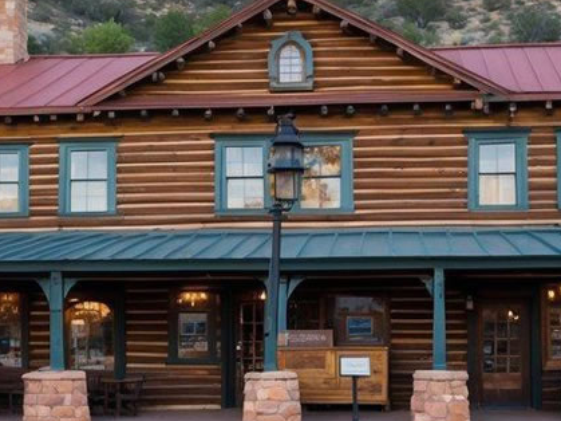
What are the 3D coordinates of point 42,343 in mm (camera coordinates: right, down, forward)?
(-4474, 2495, 20712)

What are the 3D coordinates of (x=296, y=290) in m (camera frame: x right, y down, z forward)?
(0.28, 1.43, 19.98)

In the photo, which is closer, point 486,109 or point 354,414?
point 354,414

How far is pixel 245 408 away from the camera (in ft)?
55.9

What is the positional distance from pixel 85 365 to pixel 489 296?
7.54 metres

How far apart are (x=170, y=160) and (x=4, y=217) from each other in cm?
341

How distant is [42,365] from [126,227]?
9.88 feet

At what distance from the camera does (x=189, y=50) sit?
20.3 meters

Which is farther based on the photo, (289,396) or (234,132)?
(234,132)

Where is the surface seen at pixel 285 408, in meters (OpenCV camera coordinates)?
(0.08, 2.99, 16.90)

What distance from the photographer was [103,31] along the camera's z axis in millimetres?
55374

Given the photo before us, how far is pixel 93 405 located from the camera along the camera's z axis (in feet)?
65.7

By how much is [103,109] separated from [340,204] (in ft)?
15.6

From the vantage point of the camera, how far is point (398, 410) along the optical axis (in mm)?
19971

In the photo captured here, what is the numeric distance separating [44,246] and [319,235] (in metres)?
4.81

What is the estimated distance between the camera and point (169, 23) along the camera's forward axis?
64.7 meters

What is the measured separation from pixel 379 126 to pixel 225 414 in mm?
5914

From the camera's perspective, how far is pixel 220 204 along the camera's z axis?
2062 centimetres

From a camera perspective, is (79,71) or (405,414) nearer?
(405,414)

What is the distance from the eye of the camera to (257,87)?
20.6 m

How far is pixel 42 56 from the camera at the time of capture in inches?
965
